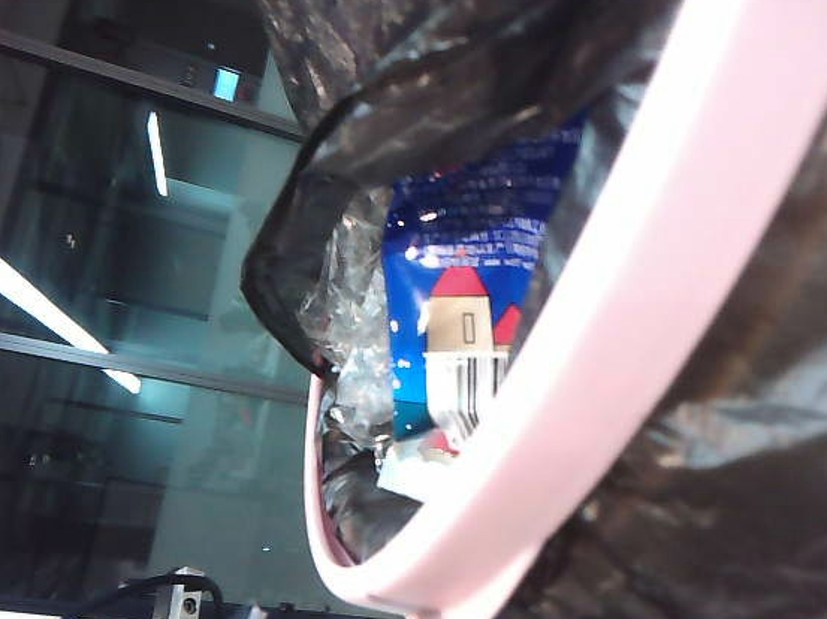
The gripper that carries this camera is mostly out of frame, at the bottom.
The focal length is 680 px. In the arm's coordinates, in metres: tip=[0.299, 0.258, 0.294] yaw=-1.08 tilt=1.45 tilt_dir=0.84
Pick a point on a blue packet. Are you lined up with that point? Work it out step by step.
Blue packet: at (464, 229)
Going straight down, the gripper lands at: (424, 615)
Offset right in the image ≈ 0.000 m
Offset up in the image ≈ 0.079 m
Image right, in the arm's axes = (cos(yaw), sin(yaw)) = (cos(-1.08), sin(-1.08)) = (0.471, -0.882)
Image up, in the arm's axes = (-sin(yaw), cos(yaw)) = (0.882, 0.471)
Move = offset right * image right + offset up * image up = 0.000 * (0.471, -0.882) + 0.079 * (0.882, 0.471) = (0.070, 0.037) m
Goal = tip + move = (0.299, 0.258) + (0.070, 0.037) = (0.369, 0.295) m
Distance to move = sqrt(0.070^2 + 0.037^2) = 0.079 m
Lined up (within 0.02 m)? 0.079 >= 0.02, so no
